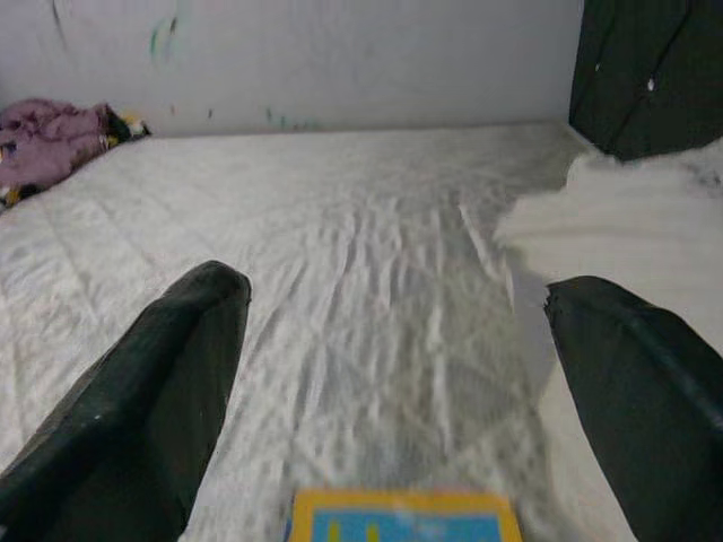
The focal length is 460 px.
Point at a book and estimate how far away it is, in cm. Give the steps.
Position in the image: (400, 517)
Edges: (292, 516), (515, 516)
Span in pixels = 515 - 292 = 223 px
Real span ≈ 16.4 cm
Depth = focal length × real span / span in pixels = 460 × 16.4 / 223 = 33.8 cm
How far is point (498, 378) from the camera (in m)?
0.45
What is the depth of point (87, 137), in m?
1.29
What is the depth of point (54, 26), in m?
1.31
